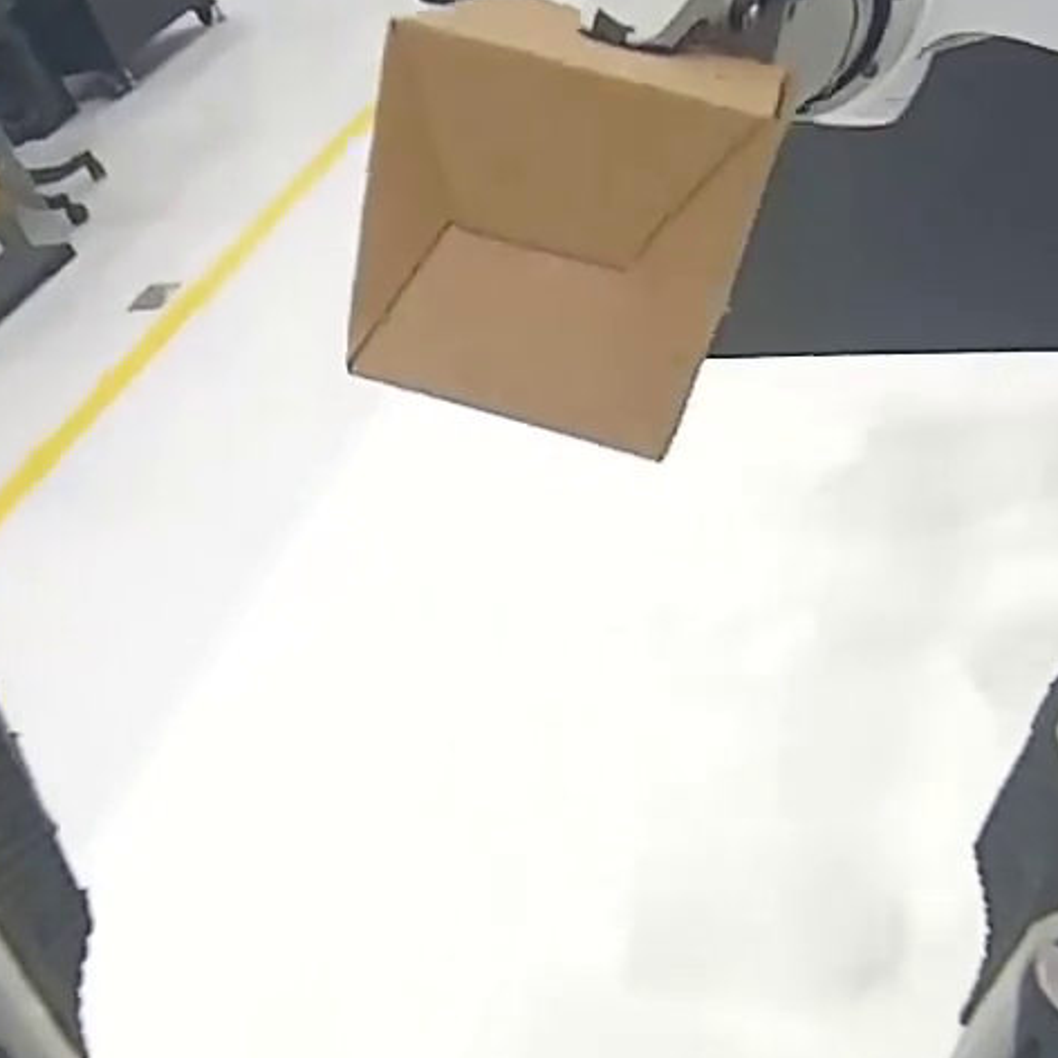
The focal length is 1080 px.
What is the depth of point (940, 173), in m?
1.106
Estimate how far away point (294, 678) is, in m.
0.645
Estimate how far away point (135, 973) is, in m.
0.536
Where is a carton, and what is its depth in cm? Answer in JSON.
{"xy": [543, 229], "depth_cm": 23.4}
